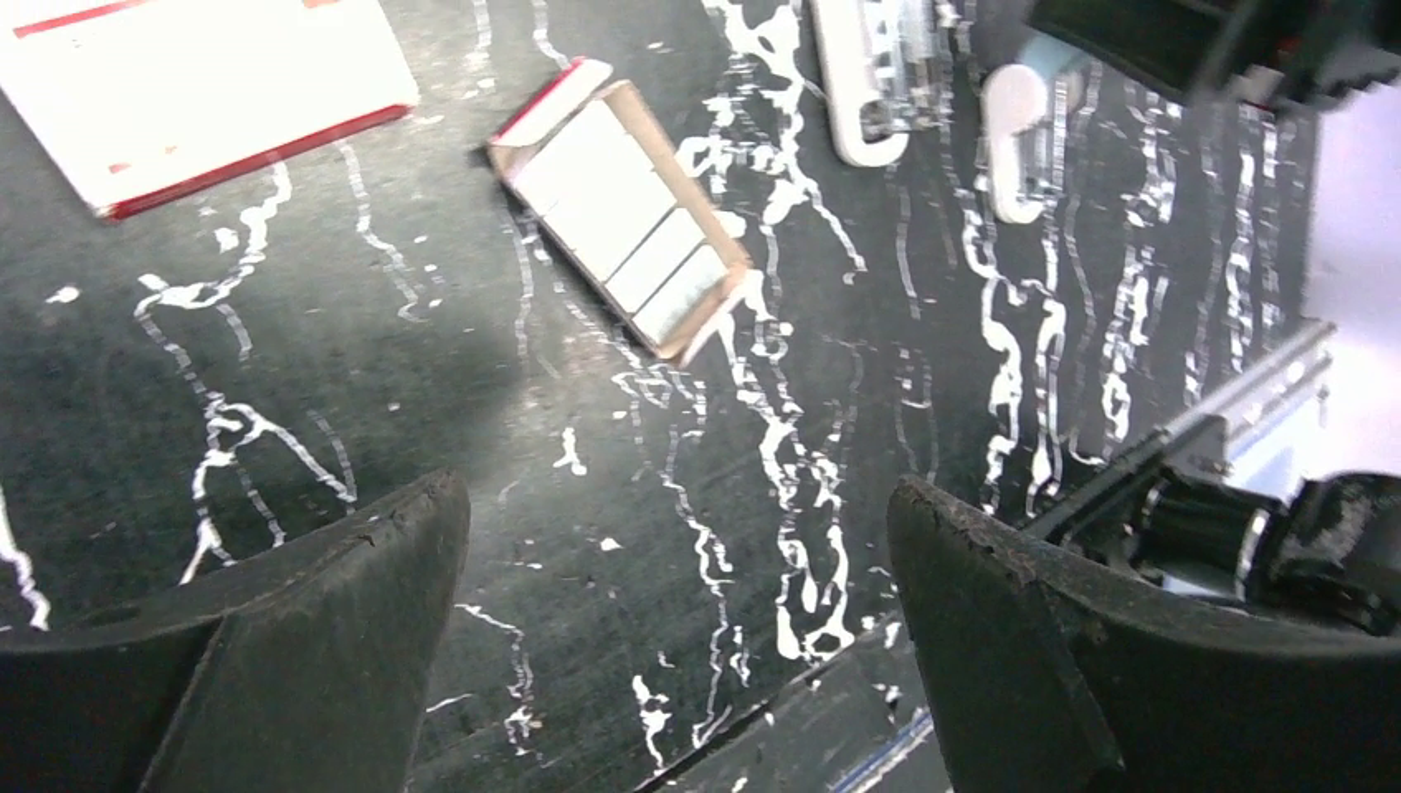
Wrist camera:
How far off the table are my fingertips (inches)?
3 inches
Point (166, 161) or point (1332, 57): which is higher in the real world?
point (1332, 57)
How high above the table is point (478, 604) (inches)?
0 inches
